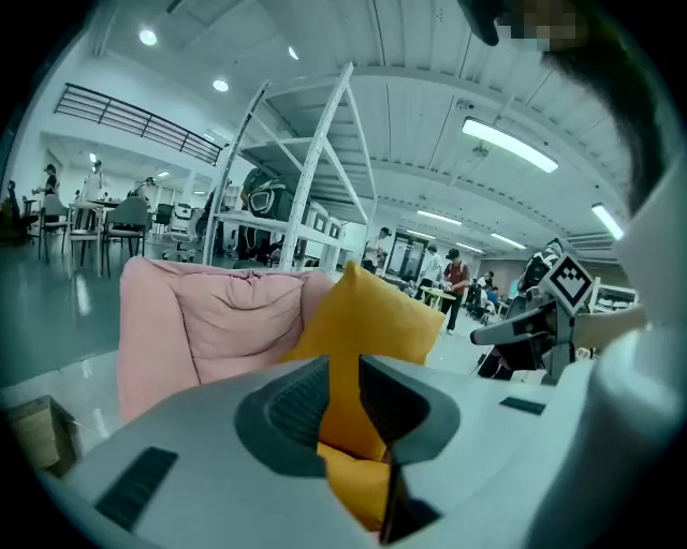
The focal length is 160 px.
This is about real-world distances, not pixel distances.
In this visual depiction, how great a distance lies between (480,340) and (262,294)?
0.507m

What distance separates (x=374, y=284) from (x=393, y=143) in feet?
9.144

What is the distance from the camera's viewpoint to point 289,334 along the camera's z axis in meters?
0.491

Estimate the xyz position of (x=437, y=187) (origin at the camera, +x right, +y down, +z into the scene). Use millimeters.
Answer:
(2017, -1923, 2935)

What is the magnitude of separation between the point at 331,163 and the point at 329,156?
0.255 feet

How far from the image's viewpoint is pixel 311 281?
1.931ft

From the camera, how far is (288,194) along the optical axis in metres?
0.760

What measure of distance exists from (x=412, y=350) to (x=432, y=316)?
14.3cm

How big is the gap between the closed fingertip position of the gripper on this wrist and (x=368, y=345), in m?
0.297

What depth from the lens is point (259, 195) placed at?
28.39 inches

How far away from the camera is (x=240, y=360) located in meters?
0.359

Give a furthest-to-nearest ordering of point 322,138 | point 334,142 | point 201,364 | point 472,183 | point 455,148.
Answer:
point 472,183 → point 455,148 → point 334,142 → point 322,138 → point 201,364

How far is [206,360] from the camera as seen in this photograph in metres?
0.282

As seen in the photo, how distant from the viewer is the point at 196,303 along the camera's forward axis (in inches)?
11.32

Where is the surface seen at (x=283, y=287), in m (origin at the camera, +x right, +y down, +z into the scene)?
(-0.189, 0.036, 0.498)

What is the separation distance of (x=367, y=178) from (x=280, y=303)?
5.759ft

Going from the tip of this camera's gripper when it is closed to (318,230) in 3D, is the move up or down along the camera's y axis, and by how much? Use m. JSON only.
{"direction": "up", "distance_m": 0.418}

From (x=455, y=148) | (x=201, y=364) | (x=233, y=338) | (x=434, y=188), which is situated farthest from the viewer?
(x=434, y=188)

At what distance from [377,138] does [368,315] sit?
289.5 centimetres

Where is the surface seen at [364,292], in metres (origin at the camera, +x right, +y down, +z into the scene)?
(0.061, 0.045, 0.459)

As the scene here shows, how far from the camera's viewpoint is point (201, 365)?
10.58 inches

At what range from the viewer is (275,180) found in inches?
28.69

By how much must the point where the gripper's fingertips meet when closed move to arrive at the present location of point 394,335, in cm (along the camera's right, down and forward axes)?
(12.2, 9.6, 28.0)

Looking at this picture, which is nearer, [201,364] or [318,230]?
[201,364]

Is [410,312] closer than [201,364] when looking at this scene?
No

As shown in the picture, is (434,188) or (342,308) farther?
(434,188)

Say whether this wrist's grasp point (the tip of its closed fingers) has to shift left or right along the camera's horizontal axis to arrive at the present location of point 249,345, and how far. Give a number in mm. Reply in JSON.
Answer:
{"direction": "left", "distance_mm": 259}
